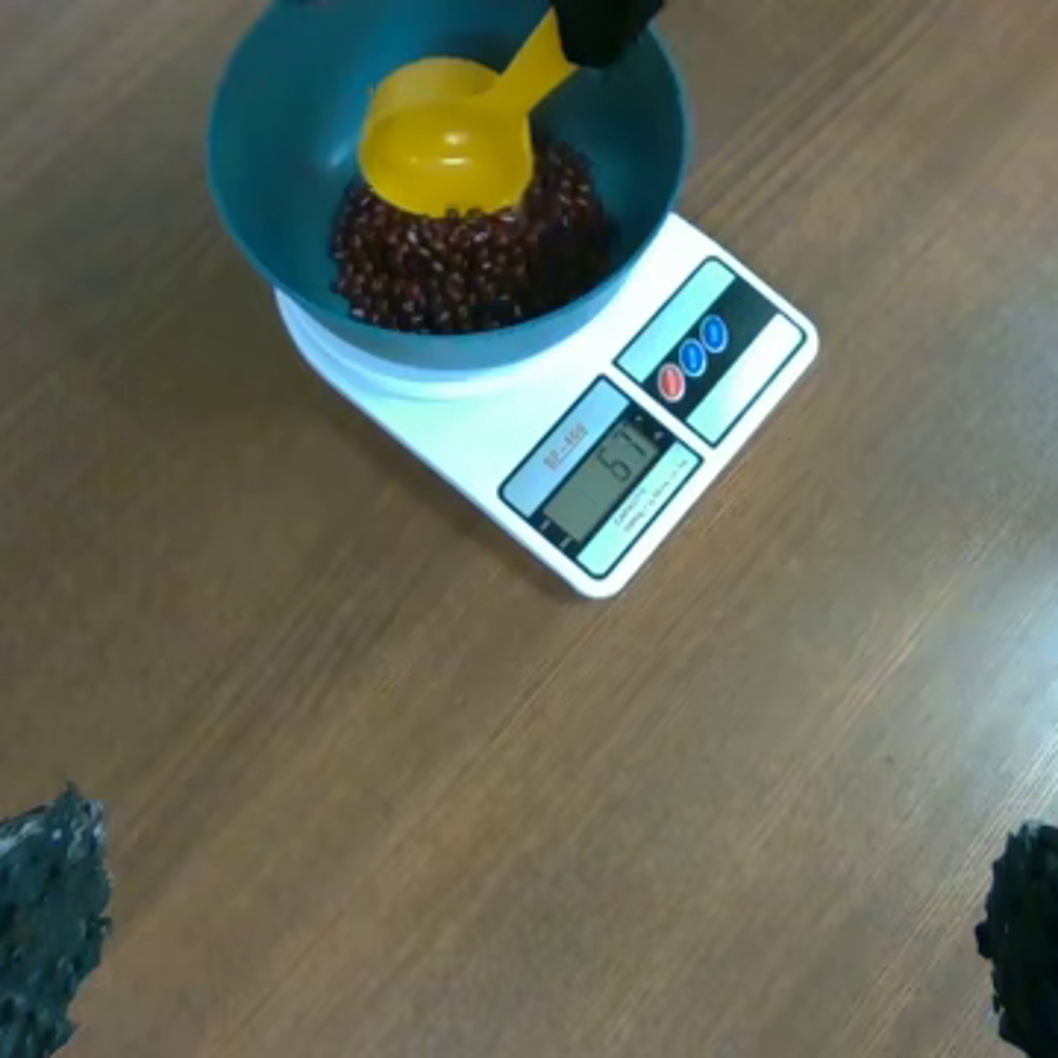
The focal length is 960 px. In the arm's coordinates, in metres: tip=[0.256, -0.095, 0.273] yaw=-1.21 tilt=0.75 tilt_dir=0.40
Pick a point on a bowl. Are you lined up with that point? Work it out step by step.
Bowl: at (283, 119)
Spot straight below the gripper: (579, 830)
Offset right in the picture ≈ -0.116 m
Offset up in the picture ≈ 0.262 m
Picture right, in the arm's axes = (cos(yaw), sin(yaw)) = (cos(-1.21), sin(-1.21)) = (0.353, -0.936)
Picture up, in the arm's axes = (-sin(yaw), cos(yaw)) = (0.936, 0.353)
Move = offset right * picture right + offset up * picture up = -0.116 * (0.353, -0.936) + 0.262 * (0.936, 0.353) = (0.204, 0.201) m
New position = tip + move = (0.256, -0.095) + (0.204, 0.201) = (0.460, 0.106) m
Length of the move = sqrt(0.204^2 + 0.201^2) = 0.286 m
Lined up (within 0.02 m)? 0.286 >= 0.02, so no
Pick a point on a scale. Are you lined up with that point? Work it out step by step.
Scale: at (636, 442)
Spot straight below the gripper: (579, 830)
Offset right in the picture ≈ 0.021 m
Offset up in the picture ≈ 0.153 m
Picture right, in the arm's axes = (cos(yaw), sin(yaw)) = (cos(-1.21), sin(-1.21)) = (0.353, -0.936)
Picture up, in the arm's axes = (-sin(yaw), cos(yaw)) = (0.936, 0.353)
Move = offset right * picture right + offset up * picture up = 0.021 * (0.353, -0.936) + 0.153 * (0.936, 0.353) = (0.151, 0.034) m
New position = tip + move = (0.256, -0.095) + (0.151, 0.034) = (0.407, -0.061) m
Length of the move = sqrt(0.151^2 + 0.034^2) = 0.155 m
Lined up (within 0.02 m)? 0.155 >= 0.02, so no
